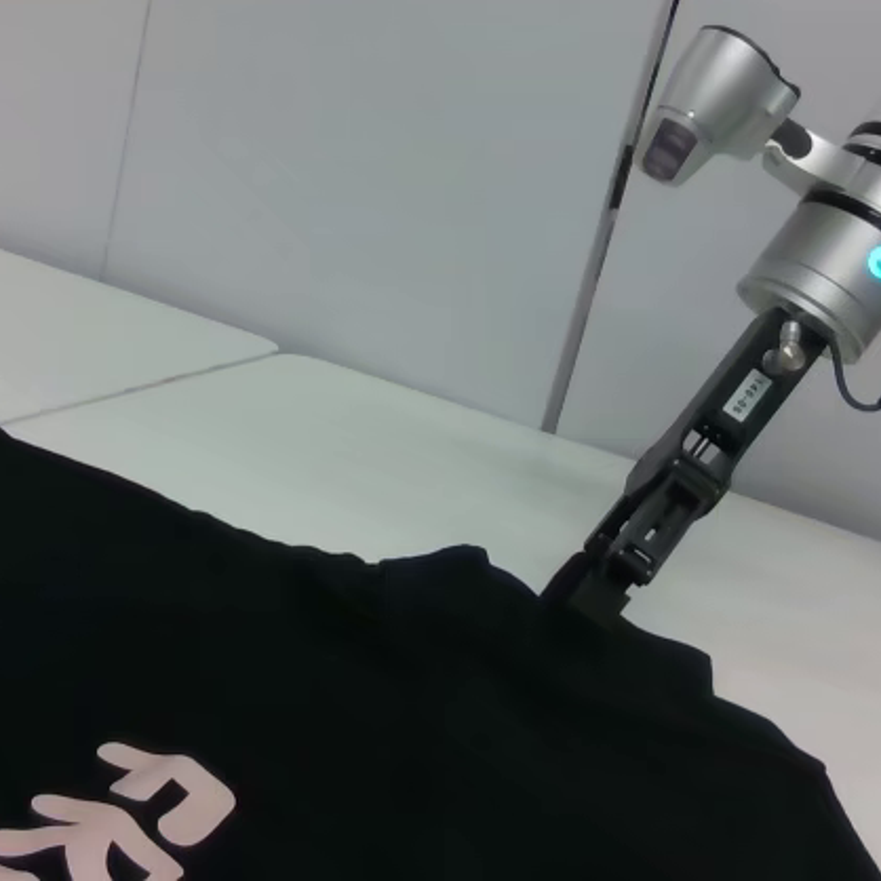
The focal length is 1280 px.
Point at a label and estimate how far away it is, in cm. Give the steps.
Pixel: (753, 390)
Opposite edges: (733, 415), (763, 375)
Span in the image = √((763 − 733)² + (415 − 375)²) = 50 px
True span ≈ 2.0 cm
Depth = focal length × true span / span in the image = 1280 × 2.0 / 50 = 51.2 cm
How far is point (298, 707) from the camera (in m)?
0.418
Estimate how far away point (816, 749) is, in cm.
48.6
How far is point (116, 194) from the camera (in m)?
0.971
